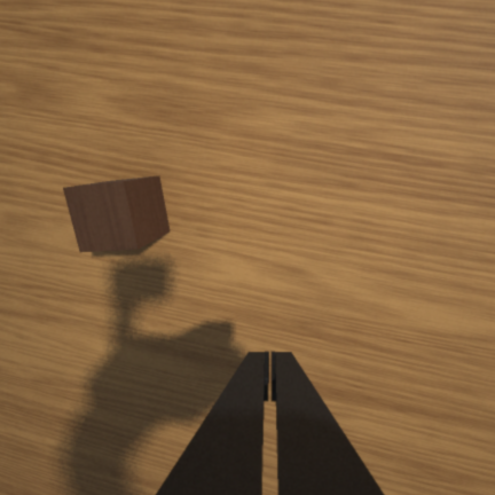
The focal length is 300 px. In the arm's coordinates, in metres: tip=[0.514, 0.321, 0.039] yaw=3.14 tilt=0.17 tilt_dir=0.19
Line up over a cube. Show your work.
Cube: pixel (117, 213)
Spot straight below the gripper: (290, 280)
Gap right in the image: about -0.087 m
Gap up in the image: about 0.047 m
Image right, in the arm's axes = (cos(yaw), sin(yaw)) = (cos(3.14), sin(3.14)) = (-1.000, 0.002)
Image up, in the arm's axes = (-sin(yaw), cos(yaw)) = (-0.002, -1.000)
Move = gap right * image right + gap up * image up = -0.087 * (-1.000, 0.002) + 0.047 * (-0.002, -1.000) = (0.087, -0.047) m
Goal = tip + move = (0.514, 0.321) + (0.087, -0.047) = (0.601, 0.274) m
Distance to move = sqrt(0.087^2 + (-0.047)^2) = 0.099 m
Lined up already (within 0.02 m)? 0.099 >= 0.02, so no
